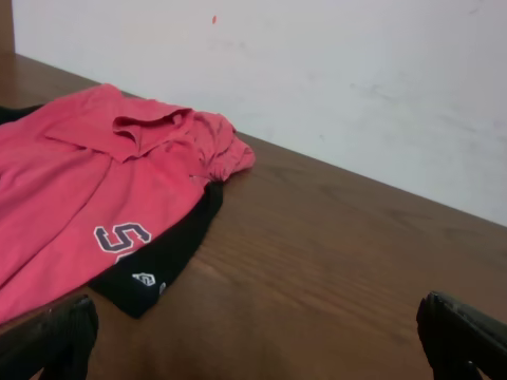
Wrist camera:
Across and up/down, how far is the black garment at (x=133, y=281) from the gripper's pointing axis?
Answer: 10.3 centimetres to the left, 11.9 centimetres down.
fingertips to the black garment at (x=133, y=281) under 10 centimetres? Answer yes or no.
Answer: No.
